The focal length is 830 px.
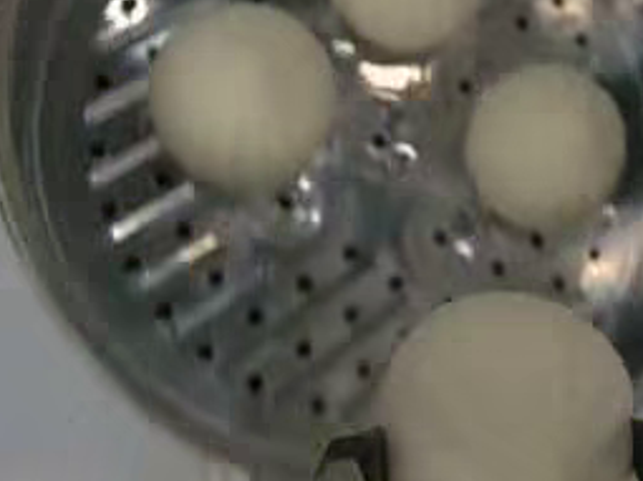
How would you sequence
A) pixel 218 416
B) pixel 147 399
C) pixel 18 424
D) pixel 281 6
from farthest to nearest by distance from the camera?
pixel 18 424 > pixel 281 6 > pixel 218 416 > pixel 147 399

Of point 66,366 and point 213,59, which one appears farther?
point 66,366

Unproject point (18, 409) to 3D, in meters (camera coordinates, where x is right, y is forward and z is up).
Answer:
(-0.161, 0.487, -0.092)

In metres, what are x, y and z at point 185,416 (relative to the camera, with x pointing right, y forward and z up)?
(-0.049, 0.323, -0.066)

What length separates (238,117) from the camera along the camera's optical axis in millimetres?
327

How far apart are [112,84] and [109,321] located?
98 mm

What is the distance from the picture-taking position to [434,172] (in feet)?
1.232

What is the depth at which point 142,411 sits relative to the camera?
0.304m

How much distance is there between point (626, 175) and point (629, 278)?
1.93 inches

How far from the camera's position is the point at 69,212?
352 millimetres

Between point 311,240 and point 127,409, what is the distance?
0.626ft

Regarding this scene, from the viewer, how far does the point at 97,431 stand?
1.610 ft

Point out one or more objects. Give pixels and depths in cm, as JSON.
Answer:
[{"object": "perforated steel tray", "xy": [296, 311], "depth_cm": 36.2}]

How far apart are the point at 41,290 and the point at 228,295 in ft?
0.299

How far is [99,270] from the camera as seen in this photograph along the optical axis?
13.77 inches

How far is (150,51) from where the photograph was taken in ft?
1.206

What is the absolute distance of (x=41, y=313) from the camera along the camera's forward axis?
19.55 inches

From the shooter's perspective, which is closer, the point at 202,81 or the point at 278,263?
the point at 202,81
